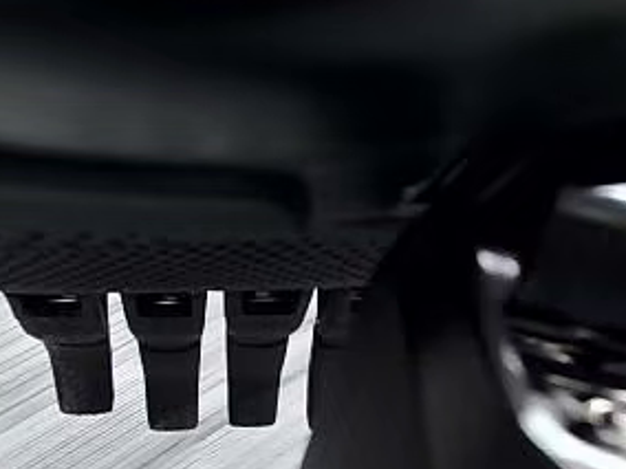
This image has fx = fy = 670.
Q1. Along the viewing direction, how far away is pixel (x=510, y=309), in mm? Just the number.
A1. 61

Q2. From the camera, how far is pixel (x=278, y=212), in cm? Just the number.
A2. 6.8

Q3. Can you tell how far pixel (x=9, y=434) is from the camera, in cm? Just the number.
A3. 55.4

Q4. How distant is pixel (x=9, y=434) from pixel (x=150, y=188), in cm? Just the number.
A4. 58.3

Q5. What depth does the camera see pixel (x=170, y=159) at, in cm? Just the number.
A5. 6.1

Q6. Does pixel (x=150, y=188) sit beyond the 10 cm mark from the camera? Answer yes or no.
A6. no

